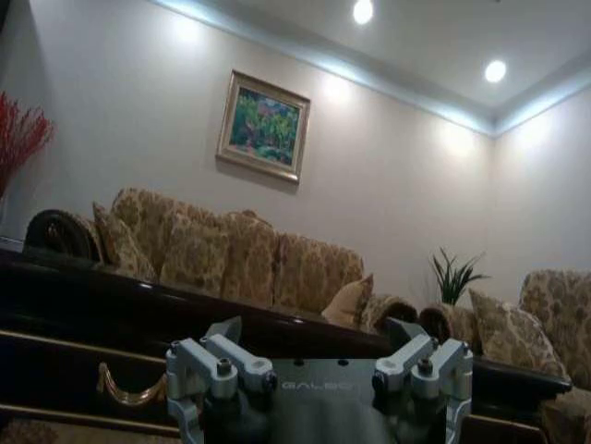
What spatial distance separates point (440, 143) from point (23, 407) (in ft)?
11.400

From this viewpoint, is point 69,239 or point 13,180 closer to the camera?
point 69,239

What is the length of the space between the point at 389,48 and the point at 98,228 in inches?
106.98

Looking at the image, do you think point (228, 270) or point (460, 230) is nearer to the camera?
point (228, 270)

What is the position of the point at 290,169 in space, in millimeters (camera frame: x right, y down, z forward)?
(-69, -402, 2790)

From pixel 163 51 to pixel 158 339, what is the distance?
2.621 meters

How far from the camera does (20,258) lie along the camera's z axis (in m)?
0.513

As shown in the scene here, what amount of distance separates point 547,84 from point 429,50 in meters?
1.147

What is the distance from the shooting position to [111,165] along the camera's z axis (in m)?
2.424

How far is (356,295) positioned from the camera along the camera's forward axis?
2064mm

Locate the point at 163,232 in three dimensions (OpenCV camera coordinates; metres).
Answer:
(-0.966, 0.031, 2.140)

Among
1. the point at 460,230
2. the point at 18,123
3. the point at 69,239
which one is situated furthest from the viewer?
the point at 460,230

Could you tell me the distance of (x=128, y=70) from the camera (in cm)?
253.8

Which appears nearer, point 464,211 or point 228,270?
point 228,270

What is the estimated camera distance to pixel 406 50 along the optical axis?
287.9 cm

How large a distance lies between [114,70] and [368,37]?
2.300 m

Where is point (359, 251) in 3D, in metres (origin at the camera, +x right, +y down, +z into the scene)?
(0.594, 0.173, 2.856)

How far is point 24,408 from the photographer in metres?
0.513

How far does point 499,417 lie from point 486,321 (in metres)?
1.035

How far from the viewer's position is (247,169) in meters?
2.702

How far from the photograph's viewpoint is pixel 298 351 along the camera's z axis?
0.613 m

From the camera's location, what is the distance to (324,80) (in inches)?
116.91

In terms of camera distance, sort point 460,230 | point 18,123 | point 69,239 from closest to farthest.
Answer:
point 69,239 → point 18,123 → point 460,230
